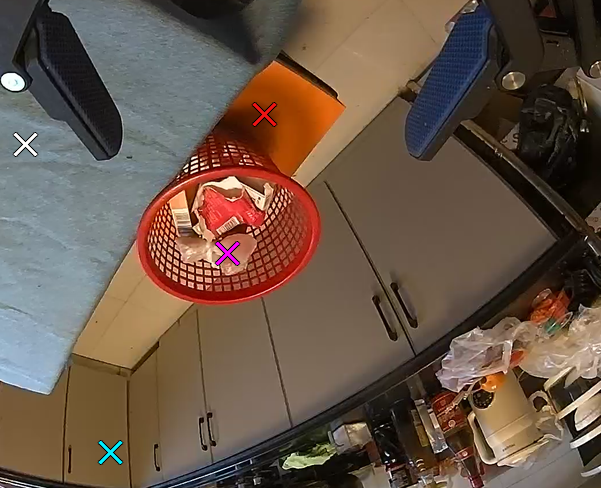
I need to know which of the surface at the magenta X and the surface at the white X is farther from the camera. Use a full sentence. Measured from the camera, the farther of the surface at the magenta X and the surface at the white X is the surface at the magenta X.
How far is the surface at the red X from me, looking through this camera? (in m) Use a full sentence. The surface at the red X has a depth from the camera of 0.473 metres.
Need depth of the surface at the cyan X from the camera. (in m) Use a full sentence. The picture puts the surface at the cyan X at a depth of 1.329 metres.
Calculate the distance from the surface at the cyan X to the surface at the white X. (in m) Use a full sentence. Going straight from the surface at the cyan X to the surface at the white X covers 1.697 metres.
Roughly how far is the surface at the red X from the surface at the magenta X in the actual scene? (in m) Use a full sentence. Between the surface at the red X and the surface at the magenta X, the distance is 0.203 metres.
